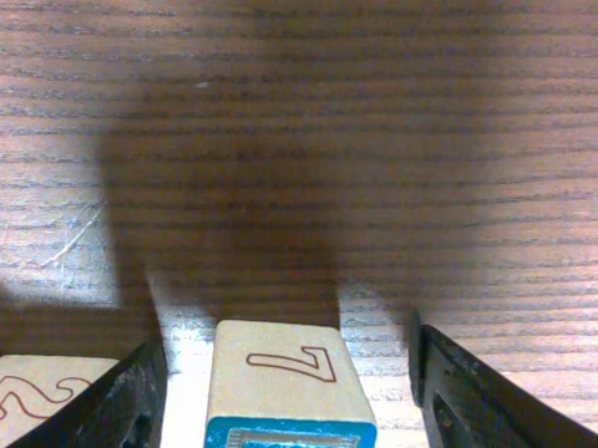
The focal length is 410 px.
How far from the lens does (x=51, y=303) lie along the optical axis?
0.09m

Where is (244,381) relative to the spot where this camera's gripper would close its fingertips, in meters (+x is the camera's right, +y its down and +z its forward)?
(-0.005, -0.004, -0.018)

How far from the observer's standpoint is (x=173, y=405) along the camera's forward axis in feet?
0.33

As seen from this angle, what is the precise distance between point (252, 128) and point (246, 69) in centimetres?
1.2

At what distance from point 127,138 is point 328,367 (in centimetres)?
6.2

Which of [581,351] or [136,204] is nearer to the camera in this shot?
[136,204]

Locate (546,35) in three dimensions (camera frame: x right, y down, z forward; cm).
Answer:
(5.0, -3.8, 8.4)

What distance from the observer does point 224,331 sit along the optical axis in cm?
9.1

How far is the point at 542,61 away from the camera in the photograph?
8.5 centimetres

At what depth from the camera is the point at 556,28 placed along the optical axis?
0.275 feet

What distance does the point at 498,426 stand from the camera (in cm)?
6.5

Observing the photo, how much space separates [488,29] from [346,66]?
2.9 centimetres

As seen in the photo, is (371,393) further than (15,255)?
Yes

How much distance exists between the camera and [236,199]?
0.09 meters

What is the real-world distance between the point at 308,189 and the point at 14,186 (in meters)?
0.06

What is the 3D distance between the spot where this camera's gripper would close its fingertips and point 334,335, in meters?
0.02

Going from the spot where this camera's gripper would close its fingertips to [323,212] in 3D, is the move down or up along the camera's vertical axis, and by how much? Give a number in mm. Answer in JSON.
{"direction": "up", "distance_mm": 37}

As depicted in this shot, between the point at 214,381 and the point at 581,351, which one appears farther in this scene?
the point at 581,351

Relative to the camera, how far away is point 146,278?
8.9 cm

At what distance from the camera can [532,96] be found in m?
0.09

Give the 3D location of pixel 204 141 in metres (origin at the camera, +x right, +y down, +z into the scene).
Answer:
(-0.019, -0.017, 0.082)

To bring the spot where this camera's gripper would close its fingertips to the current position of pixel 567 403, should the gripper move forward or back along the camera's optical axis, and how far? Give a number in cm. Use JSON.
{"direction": "forward", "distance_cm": 2.0}

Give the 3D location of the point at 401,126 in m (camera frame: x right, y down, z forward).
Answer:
(0.021, -0.021, 0.086)

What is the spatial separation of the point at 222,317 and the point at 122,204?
0.03m

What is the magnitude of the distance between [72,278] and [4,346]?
0.98 inches
